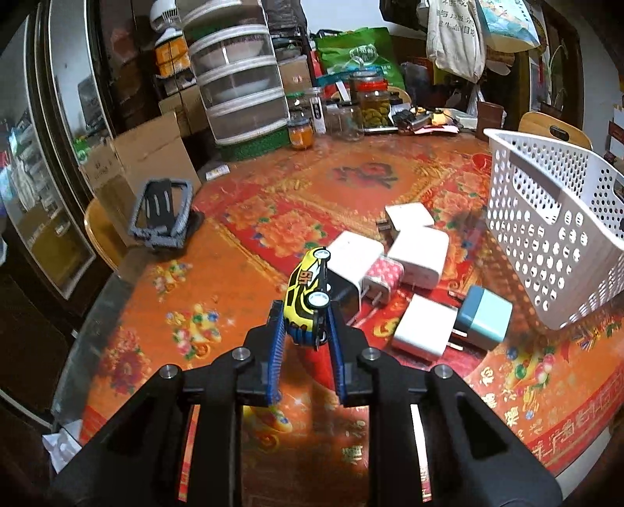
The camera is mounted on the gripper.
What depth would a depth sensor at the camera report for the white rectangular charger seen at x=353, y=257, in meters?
approximately 0.234 meters
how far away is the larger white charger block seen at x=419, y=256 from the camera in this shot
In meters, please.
approximately 0.215 meters
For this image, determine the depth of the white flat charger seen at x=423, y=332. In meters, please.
approximately 0.164 meters
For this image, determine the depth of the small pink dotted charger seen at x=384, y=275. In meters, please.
approximately 0.211 meters
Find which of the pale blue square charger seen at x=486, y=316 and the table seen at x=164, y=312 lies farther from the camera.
the table
